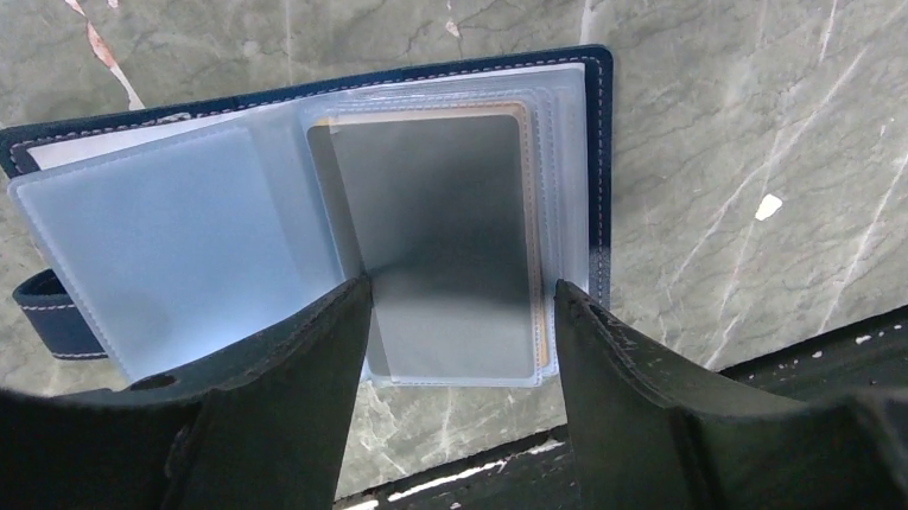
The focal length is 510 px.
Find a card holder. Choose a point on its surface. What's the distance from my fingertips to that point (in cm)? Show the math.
Where the fingertips would meet: pixel (460, 288), depth: about 14.9 cm
Card holder: pixel (204, 202), depth: about 12.3 cm
Ahead = object depth - fingertip depth = 12.3 - 14.9 = -2.6 cm
Right of the fingertips: about -6.1 cm
Down from the fingertips: about -2.4 cm
Distance = sqrt(ahead^2 + right^2 + down^2) = sqrt((-2.6)^2 + (-6.1)^2 + (-2.4)^2) = 7.1 cm
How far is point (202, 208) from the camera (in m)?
0.123
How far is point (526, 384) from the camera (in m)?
0.165
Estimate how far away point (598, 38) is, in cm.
14.3
